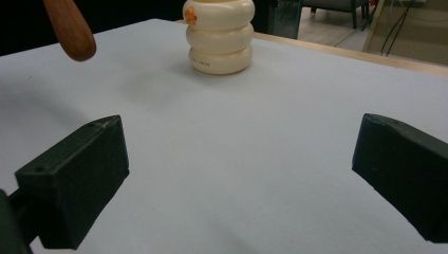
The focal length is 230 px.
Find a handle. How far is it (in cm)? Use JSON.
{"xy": [70, 26], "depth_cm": 20.0}
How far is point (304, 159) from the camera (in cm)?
20.9
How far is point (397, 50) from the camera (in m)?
1.237
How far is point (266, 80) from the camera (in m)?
0.333
